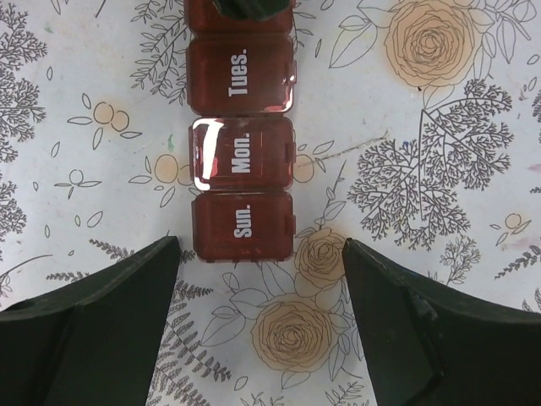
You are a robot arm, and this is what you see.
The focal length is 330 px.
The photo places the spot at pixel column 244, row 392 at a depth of 163 mm.
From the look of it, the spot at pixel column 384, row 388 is 99 mm from the camera.
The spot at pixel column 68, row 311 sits 69 mm from the camera.
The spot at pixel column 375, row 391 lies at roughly 107 mm from the camera.
